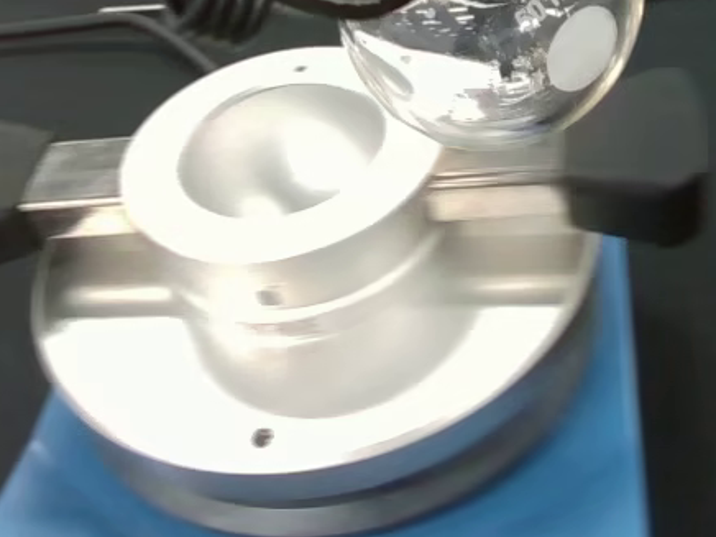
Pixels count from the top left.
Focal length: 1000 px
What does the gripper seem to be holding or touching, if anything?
It seems to be holding a clear glass vessel with a rounded bottom, though the grip itself is mostly out of view.
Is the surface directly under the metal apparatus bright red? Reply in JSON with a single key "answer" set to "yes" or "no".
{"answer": "no"}
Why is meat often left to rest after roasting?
Resting helps the meat hold on to its juices when it is carved.
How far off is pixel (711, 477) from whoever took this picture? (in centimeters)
Approximately 28.8cm.
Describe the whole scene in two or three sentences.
A shiny metal apparatus with a round hollow in its raised centre sits on a blue surface, with dark handle-like parts at either side. A clear glass vessel with a rounded bottom is held above it near the top of the view. The surroundings are dark, and a cable runs across the upper left.
